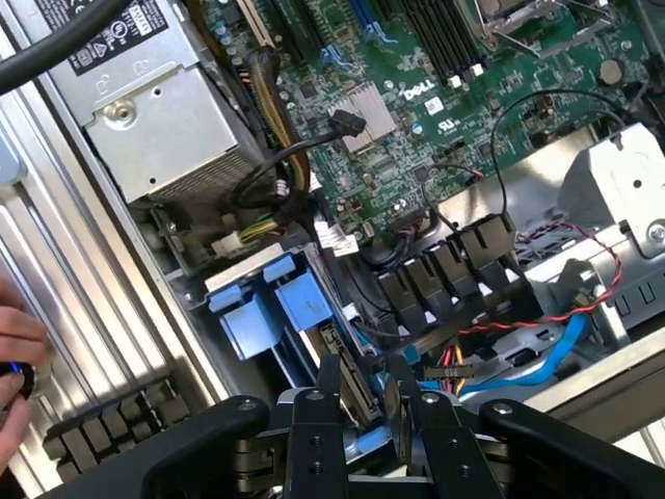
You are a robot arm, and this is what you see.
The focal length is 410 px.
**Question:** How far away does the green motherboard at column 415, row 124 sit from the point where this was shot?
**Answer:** 34.8 centimetres.

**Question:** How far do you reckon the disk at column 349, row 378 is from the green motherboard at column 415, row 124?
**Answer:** 22.6 centimetres.

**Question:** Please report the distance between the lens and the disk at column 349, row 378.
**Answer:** 22.3 centimetres.

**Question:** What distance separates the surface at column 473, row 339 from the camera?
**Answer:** 27.2 centimetres.

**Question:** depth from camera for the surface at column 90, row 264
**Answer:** 37.0 centimetres.

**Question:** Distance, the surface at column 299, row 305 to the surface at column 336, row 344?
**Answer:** 3.0 centimetres.

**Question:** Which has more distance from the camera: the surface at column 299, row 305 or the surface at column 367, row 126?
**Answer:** The surface at column 367, row 126.

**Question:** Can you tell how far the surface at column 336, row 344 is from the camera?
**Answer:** 22.1 centimetres.

